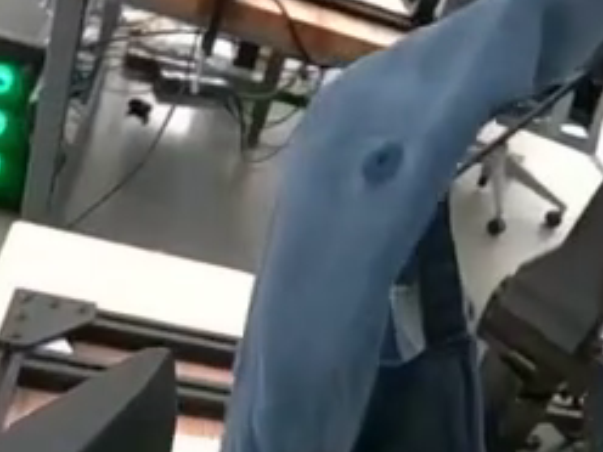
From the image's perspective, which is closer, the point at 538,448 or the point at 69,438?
the point at 69,438

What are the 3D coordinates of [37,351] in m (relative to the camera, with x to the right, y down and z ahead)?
(-0.180, 0.086, 0.541)

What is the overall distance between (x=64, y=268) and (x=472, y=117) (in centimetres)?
54.5

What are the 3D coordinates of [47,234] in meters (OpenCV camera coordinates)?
(-0.215, 0.008, 0.676)

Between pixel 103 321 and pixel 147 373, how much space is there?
1.661 ft

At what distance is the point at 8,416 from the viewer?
50.3 cm

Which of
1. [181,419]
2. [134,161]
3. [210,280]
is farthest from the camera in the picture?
[134,161]

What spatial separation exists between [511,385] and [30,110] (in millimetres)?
1595

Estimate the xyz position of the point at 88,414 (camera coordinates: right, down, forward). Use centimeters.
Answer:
(-2.2, 2.0, 8.2)

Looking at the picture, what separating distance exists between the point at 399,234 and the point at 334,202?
0.014 m

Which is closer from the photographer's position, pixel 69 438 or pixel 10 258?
pixel 69 438

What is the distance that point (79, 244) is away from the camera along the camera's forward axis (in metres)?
0.676

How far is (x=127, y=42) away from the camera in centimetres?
256.3

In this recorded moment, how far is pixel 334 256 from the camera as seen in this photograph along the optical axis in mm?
150

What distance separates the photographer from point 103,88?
2528mm

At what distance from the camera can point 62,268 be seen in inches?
25.26

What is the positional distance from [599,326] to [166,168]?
2.128 meters

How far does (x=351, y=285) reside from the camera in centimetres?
15.0

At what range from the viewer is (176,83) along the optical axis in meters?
2.552

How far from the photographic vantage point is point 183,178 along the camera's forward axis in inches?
99.98

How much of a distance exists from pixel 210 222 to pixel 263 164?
483 mm

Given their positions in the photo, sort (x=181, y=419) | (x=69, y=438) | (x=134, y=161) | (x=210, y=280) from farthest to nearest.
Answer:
(x=134, y=161) → (x=210, y=280) → (x=181, y=419) → (x=69, y=438)
